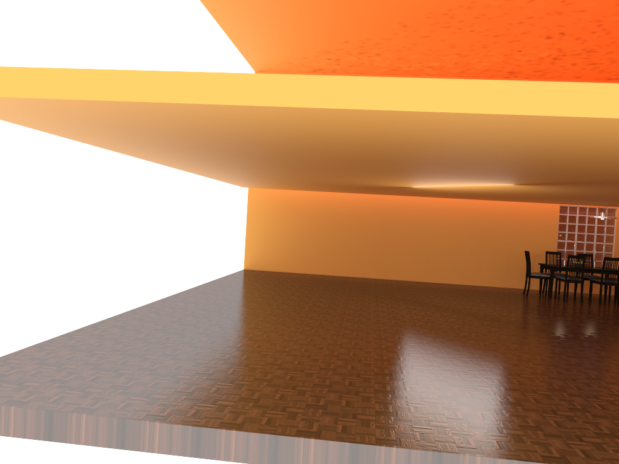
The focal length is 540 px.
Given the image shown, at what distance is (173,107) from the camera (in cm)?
298

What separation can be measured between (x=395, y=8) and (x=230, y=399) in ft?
20.4

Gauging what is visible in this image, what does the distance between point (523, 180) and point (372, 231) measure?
5.26m

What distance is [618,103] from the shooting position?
2588 millimetres

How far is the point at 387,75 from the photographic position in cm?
1099

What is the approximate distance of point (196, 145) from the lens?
4.60 metres

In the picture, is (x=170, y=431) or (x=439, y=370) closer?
(x=170, y=431)

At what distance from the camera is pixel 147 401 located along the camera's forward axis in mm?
3194

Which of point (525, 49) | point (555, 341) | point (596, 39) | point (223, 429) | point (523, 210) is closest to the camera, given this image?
point (223, 429)

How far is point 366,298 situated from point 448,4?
431 centimetres

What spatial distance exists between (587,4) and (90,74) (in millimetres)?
6770

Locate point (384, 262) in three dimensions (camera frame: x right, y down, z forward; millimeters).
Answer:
(1553, 630, 11062)

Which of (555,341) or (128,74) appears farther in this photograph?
(555,341)

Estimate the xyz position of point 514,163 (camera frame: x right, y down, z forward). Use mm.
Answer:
(1735, -580, 4532)

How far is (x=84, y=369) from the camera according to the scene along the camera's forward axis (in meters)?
3.75

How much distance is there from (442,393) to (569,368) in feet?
5.17

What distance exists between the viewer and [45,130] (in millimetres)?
4209

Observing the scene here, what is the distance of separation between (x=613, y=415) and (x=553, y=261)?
7306 mm

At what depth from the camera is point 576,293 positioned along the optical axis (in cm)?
1053

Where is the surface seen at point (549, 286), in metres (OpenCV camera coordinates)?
(4.20, 0.96, 9.38)

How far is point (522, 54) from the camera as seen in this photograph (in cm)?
924

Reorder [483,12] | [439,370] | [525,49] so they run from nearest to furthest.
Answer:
[439,370] < [483,12] < [525,49]

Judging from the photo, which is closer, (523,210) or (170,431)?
(170,431)
